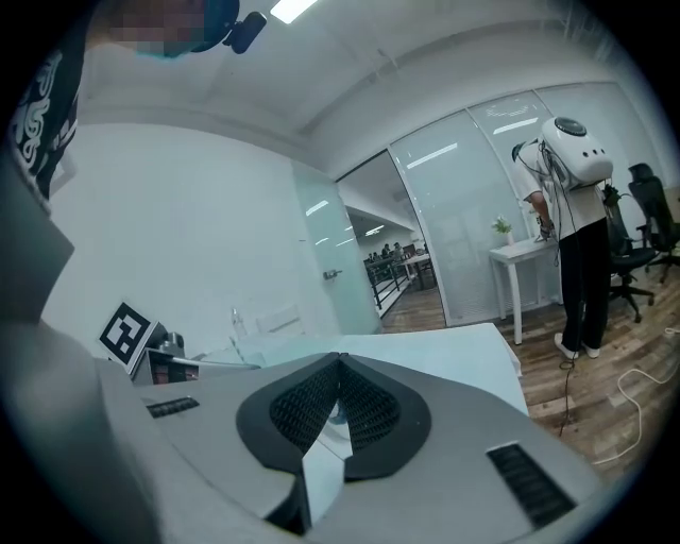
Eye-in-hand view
| the spot at pixel column 363, row 194 range from camera | 8.2 ft. |
| the spot at pixel column 460, row 198 depth (from camera) | 4.3 ft. |
| distance from camera to the spot at pixel column 218, row 322 | 2.5 ft. |
| the spot at pixel column 412, row 129 distance to camera | 4.6 ft. |
| depth at the spot at pixel column 336, row 218 | 6.2 ft. |
| more distant: the spot at pixel column 324, row 151 or the spot at pixel column 285, row 264 | The spot at pixel column 324, row 151. |
